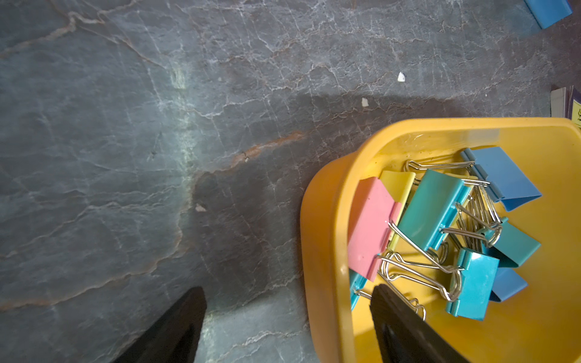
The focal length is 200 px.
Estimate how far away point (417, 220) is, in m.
0.149
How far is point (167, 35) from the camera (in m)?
0.120
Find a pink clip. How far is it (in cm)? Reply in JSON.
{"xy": [374, 207], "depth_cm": 12.6}
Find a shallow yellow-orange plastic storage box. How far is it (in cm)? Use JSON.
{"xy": [529, 329], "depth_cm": 16.6}
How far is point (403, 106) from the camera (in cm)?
18.4
